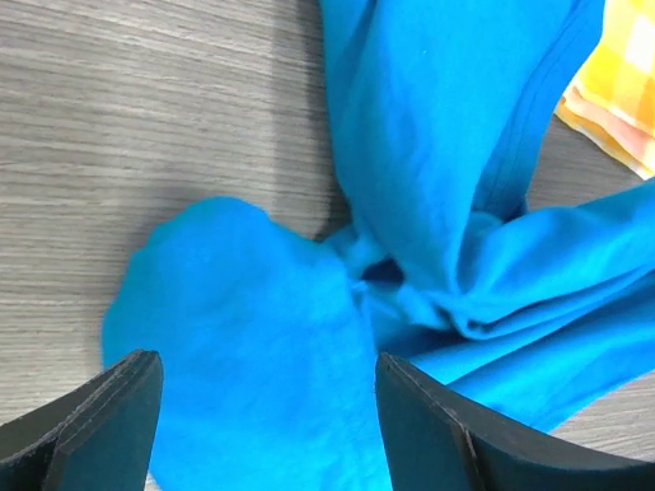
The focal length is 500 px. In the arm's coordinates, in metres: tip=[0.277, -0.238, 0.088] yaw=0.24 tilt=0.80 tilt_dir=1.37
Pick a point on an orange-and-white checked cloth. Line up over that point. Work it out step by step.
Orange-and-white checked cloth: pixel (623, 99)
Where the gripper would land: (216, 330)
Error right in the picture ≈ 0.247 m
Error up in the picture ≈ 0.110 m
Picture right, in the arm's axes = (cos(yaw), sin(yaw)) = (cos(0.24), sin(0.24)) = (0.971, 0.238)
Picture up, in the arm's axes = (-sin(yaw), cos(yaw)) = (-0.238, 0.971)
Move = error right · picture right + error up · picture up = 0.247 · (0.971, 0.238) + 0.110 · (-0.238, 0.971) = (0.214, 0.166) m
New position = tip + move = (0.277, -0.238) + (0.214, 0.166) = (0.491, -0.072) m
Length of the move = √(0.214² + 0.166²) = 0.271 m
Lined up before the move (within 0.02 m)? 0.271 ≥ 0.02, so no
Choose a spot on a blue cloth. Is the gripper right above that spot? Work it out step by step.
Blue cloth: pixel (533, 312)
Where the gripper would land: (216, 330)
Error right in the picture ≈ 0.137 m
Error up in the picture ≈ 0.001 m
Picture right, in the arm's axes = (cos(yaw), sin(yaw)) = (cos(0.24), sin(0.24)) = (0.971, 0.238)
Picture up, in the arm's axes = (-sin(yaw), cos(yaw)) = (-0.238, 0.971)
Move = error right · picture right + error up · picture up = 0.137 · (0.971, 0.238) + 0.001 · (-0.238, 0.971) = (0.133, 0.034) m
New position = tip + move = (0.277, -0.238) + (0.133, 0.034) = (0.410, -0.204) m
Length of the move = √(0.133² + 0.034²) = 0.137 m
Lined up (within 0.02 m)? 0.137 ≥ 0.02, so no
